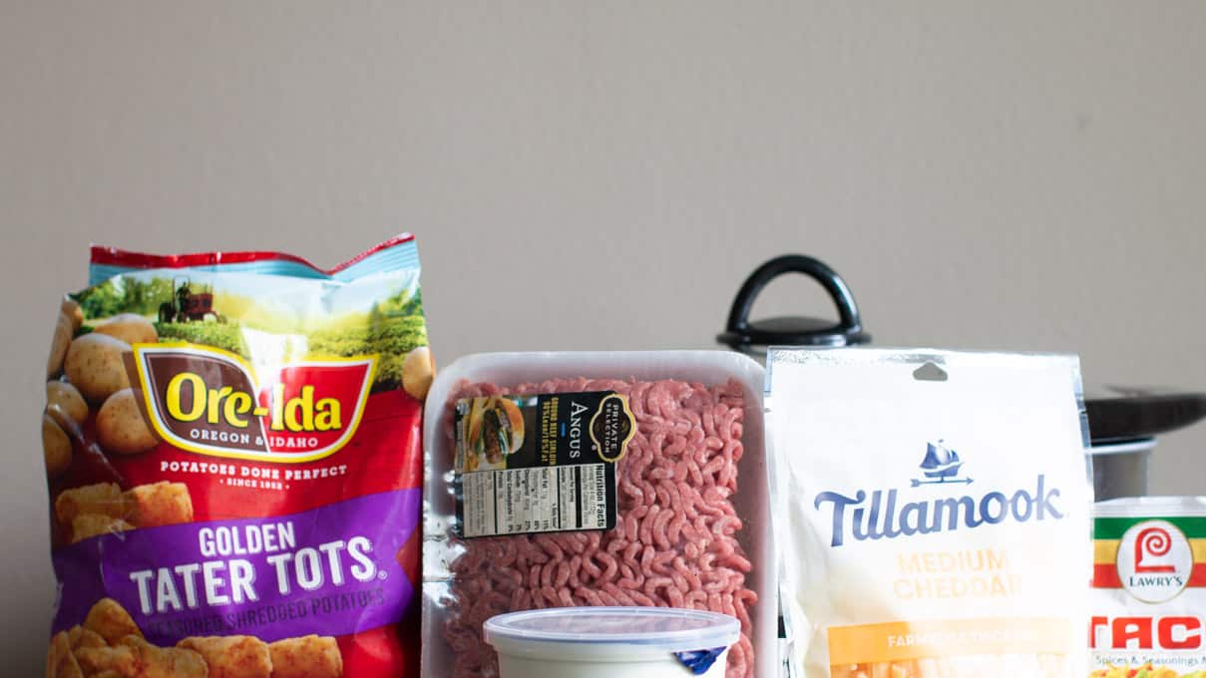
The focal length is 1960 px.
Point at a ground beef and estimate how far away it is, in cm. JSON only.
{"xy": [622, 557], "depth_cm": 94.9}
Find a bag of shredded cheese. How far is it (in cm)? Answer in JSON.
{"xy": [934, 524], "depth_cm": 98.0}
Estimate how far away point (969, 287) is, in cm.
121.9
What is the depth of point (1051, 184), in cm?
121.8
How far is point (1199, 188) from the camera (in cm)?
121.7
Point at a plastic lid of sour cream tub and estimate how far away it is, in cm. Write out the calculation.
Pixel: (609, 630)
Edges: (487, 633), (737, 630)
Span in the image = √((737 − 487)² + (633 − 630)²) = 250 px
True span ≈ 11.1 cm
Depth = focal length × true span ÷ span in the image = 1960 × 11.1 ÷ 250 = 87.0 cm
